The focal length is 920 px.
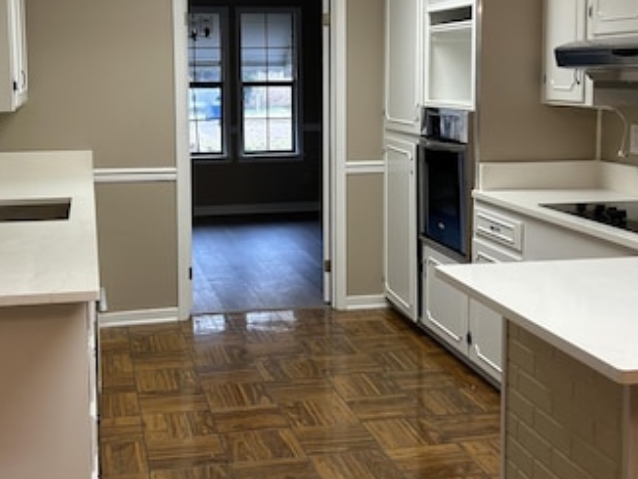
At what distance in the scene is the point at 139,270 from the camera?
5367 mm

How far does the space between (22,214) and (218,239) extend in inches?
155

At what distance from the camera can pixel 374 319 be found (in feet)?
18.0

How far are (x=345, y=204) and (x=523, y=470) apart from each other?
10.6ft

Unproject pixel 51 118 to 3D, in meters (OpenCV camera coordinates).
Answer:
(-1.50, -0.68, 5.11)

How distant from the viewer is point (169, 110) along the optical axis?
5.29 meters

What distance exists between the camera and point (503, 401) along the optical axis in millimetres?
2646

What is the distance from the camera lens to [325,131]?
18.5 feet

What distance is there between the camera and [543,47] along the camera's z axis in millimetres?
4343

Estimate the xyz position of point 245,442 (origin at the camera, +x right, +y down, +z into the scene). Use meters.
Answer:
(-0.29, 0.80, 3.68)

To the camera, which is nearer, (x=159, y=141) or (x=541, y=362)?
(x=541, y=362)

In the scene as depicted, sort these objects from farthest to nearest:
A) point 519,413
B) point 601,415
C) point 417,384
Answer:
point 417,384 → point 519,413 → point 601,415

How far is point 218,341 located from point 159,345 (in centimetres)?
32

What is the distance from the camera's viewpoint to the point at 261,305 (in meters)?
5.82

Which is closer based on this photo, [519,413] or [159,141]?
[519,413]

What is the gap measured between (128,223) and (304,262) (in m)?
2.14

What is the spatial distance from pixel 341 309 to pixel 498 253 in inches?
67.7

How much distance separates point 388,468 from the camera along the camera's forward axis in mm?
3453

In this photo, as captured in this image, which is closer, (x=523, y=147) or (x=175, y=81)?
(x=523, y=147)

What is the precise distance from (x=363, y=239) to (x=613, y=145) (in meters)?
1.79

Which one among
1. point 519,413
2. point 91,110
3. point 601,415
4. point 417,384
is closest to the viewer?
point 601,415

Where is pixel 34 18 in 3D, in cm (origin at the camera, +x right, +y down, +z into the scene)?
(-158, -123, 500)

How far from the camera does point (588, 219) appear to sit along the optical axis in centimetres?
349
